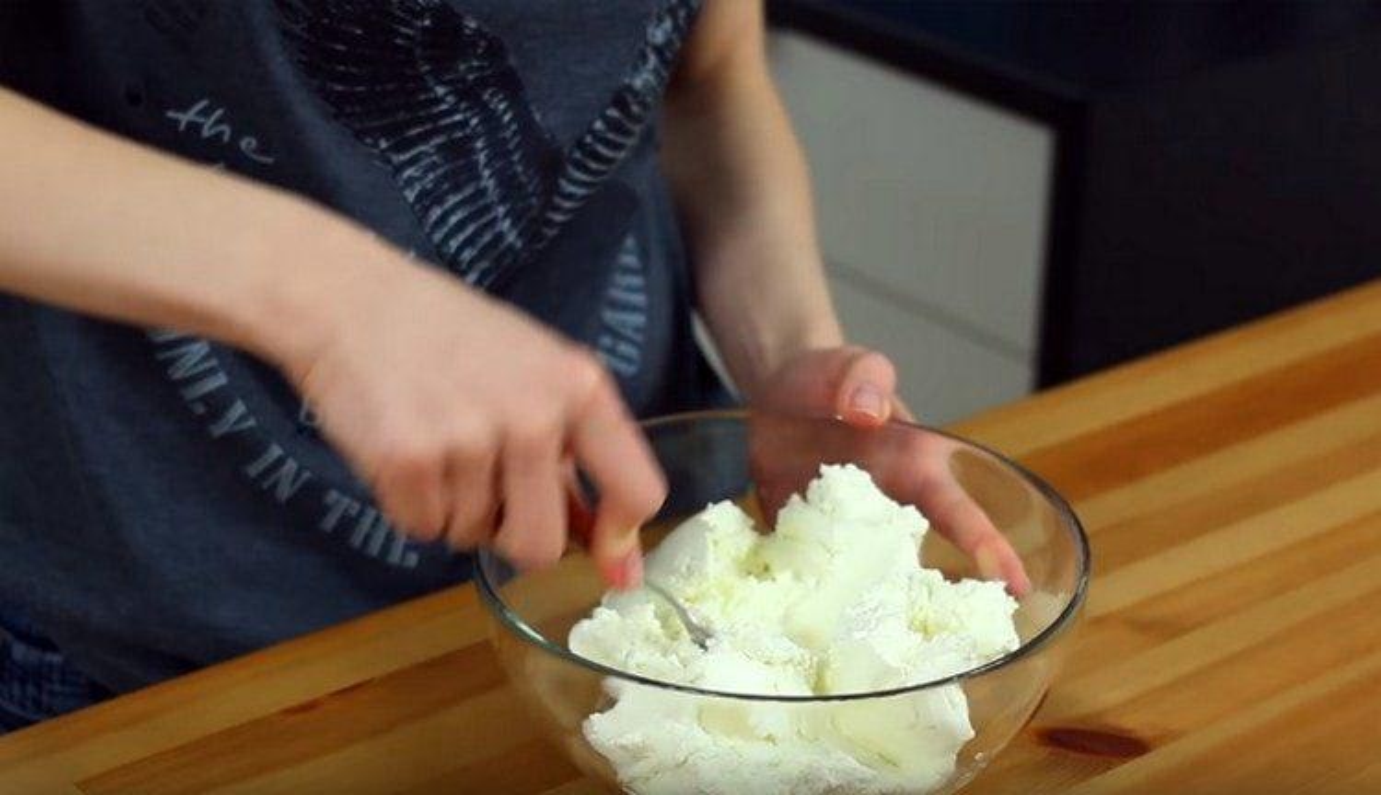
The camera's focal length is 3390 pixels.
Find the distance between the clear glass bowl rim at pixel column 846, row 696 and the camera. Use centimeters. 122.9 cm
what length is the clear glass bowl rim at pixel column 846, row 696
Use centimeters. 22.5 cm
